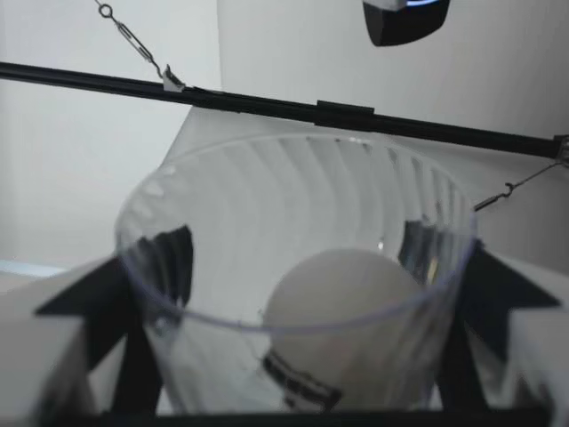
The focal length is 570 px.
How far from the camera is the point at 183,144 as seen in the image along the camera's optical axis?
734 mm

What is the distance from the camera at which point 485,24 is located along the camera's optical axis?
0.720 m

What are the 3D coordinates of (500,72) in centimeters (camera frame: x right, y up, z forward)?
(26.6, 18.4, 75.8)

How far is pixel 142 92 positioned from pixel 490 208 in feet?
1.685

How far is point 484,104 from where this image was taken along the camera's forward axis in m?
0.788

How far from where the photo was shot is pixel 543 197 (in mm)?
744

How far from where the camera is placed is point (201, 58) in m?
0.867

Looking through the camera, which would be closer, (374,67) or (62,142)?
(374,67)

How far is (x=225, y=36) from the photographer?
2.531 ft

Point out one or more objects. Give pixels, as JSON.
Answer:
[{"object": "glass", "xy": [293, 231]}, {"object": "ball", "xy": [342, 308]}]

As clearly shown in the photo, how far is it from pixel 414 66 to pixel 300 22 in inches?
6.38

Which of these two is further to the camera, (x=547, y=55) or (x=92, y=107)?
(x=92, y=107)

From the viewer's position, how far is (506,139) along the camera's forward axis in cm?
79.9

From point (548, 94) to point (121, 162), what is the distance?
28.84 inches

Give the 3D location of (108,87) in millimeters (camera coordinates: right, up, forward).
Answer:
(-287, 182, 839)

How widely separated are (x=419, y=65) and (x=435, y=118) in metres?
0.086

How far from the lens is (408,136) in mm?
800
